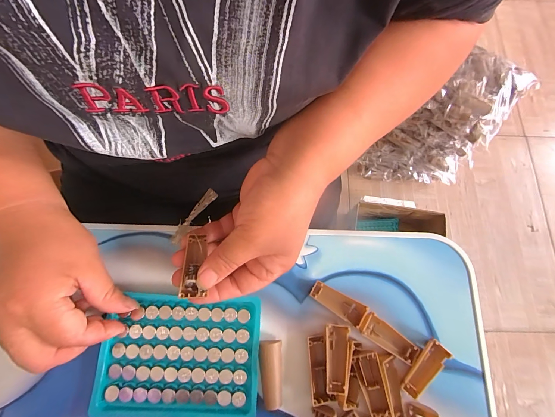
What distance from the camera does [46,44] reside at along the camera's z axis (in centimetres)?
13.2

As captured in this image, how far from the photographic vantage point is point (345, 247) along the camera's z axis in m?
0.26

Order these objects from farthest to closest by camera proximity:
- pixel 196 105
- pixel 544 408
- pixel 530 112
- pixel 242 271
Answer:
pixel 530 112
pixel 544 408
pixel 242 271
pixel 196 105

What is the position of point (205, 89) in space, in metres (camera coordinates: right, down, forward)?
(-0.044, -0.072, 0.161)

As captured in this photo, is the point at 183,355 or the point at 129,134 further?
the point at 183,355

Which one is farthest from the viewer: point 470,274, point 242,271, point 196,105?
point 470,274

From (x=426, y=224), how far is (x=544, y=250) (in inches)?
17.75

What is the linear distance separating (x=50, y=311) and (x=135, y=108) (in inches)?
5.64

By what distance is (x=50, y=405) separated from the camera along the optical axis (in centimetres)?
22.3

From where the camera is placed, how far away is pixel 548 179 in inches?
34.38

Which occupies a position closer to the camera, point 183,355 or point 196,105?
point 196,105

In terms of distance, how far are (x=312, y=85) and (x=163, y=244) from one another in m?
0.20

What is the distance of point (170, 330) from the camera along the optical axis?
0.756ft

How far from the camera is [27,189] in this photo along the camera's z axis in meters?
0.20

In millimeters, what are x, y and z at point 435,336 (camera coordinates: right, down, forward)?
(141, 114, 236)

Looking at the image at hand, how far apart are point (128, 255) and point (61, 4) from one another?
0.636 ft

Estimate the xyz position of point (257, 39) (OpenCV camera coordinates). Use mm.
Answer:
(-11, -91, 142)

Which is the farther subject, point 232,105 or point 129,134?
point 129,134

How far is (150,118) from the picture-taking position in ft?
0.59

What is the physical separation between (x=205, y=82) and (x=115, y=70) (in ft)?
0.15

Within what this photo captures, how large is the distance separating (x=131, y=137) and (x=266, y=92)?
10.6cm

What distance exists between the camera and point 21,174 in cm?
20.0

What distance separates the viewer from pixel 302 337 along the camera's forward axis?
23.7cm
